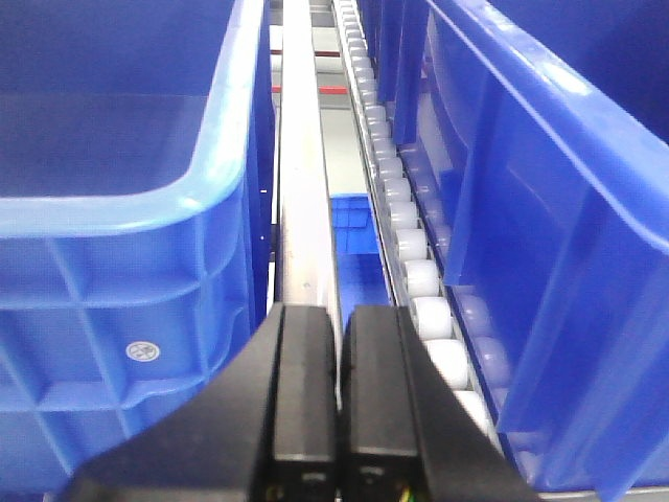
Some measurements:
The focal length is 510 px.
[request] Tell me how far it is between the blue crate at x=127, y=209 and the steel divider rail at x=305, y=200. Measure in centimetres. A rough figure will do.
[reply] The estimated distance from the steel divider rail at x=305, y=200 to the blue crate at x=127, y=209 is 24 centimetres.
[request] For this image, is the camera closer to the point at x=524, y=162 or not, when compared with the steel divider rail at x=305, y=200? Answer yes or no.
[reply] yes
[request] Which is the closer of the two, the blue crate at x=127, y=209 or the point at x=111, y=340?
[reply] Weighing the blue crate at x=127, y=209 against the point at x=111, y=340 for camera distance, the nearer is the blue crate at x=127, y=209.
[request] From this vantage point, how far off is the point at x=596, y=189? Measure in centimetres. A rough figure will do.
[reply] The camera is separated from the point at x=596, y=189 by 16 centimetres.
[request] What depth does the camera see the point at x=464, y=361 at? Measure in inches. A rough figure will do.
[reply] The camera is separated from the point at x=464, y=361 by 12 inches.
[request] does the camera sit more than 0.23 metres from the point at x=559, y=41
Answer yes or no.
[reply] yes
